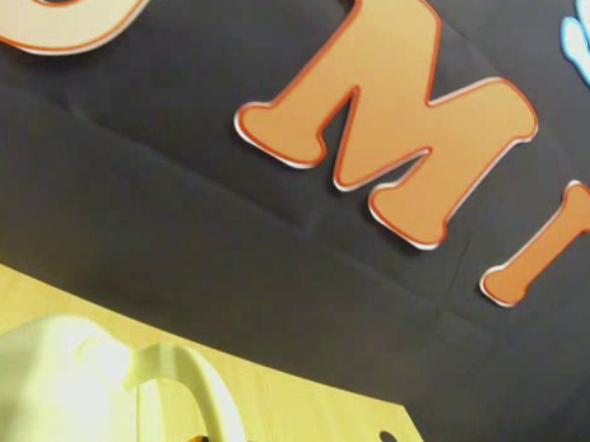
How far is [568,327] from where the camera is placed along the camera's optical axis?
2.401ft

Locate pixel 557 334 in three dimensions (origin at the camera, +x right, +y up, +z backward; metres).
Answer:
(0.592, -0.251, -0.734)

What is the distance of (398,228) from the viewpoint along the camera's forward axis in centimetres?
64.3

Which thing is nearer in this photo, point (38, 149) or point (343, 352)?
point (38, 149)

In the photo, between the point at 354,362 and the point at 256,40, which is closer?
the point at 256,40

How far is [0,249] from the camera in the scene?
22.29 inches

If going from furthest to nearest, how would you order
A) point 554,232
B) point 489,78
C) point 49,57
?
point 554,232 > point 489,78 > point 49,57

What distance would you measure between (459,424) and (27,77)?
1.263 metres

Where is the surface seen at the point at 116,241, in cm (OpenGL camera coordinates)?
(-27.8, -3.2, -59.5)

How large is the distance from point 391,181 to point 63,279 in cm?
57.4

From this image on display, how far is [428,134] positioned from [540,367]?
2.298 feet

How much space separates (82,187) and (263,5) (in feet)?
1.270

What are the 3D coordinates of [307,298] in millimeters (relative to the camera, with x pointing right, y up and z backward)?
(24, -154, -708)

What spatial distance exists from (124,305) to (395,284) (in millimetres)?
490

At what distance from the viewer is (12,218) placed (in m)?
0.543

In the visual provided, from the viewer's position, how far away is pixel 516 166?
620mm

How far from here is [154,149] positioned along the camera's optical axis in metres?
0.532

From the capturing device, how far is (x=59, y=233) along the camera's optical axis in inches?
22.49

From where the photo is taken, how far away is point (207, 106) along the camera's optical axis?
0.513m

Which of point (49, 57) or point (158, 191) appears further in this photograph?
point (158, 191)

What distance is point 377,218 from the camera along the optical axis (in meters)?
0.629

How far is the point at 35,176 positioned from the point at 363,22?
1.732ft

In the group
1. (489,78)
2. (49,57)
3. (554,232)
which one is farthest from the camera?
(554,232)
